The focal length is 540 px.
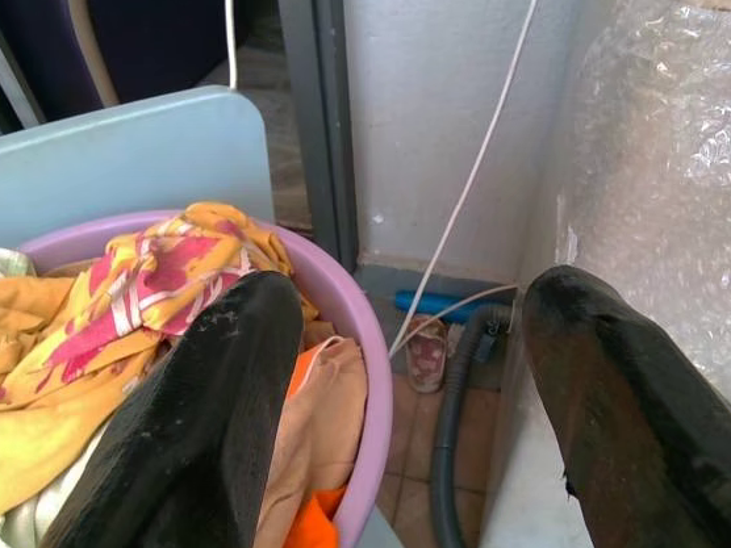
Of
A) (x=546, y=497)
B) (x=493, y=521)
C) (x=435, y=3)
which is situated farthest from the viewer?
(x=435, y=3)

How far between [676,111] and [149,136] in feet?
1.273

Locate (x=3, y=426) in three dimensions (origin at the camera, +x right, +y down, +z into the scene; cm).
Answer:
(-17.6, 7.4, 26.4)

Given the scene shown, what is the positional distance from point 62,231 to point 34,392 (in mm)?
183

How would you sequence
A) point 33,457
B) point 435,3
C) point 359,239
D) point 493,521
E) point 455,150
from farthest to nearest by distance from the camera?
point 359,239 → point 455,150 → point 435,3 → point 493,521 → point 33,457

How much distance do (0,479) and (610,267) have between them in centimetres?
32.8

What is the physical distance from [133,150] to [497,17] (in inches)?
21.51

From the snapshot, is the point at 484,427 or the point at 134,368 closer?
the point at 134,368

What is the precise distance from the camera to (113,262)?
1.072 ft

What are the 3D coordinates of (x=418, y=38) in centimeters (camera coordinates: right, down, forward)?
(8.1, -35.6, 79.7)

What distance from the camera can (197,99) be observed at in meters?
0.457

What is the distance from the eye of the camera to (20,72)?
3.740ft

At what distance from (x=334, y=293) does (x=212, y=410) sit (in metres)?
0.314

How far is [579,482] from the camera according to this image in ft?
0.272

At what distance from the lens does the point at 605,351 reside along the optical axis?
0.239 feet

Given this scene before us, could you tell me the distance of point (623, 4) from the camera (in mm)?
231

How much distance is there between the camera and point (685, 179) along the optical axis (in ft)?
0.797

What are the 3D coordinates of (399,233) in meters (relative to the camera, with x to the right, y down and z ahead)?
(0.065, -0.079, 1.023)

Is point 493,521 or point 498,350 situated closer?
point 493,521

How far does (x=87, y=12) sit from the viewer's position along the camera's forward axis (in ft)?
4.109

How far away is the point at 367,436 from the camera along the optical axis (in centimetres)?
29.0

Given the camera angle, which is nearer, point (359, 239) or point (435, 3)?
point (435, 3)

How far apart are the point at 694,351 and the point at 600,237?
8.2cm
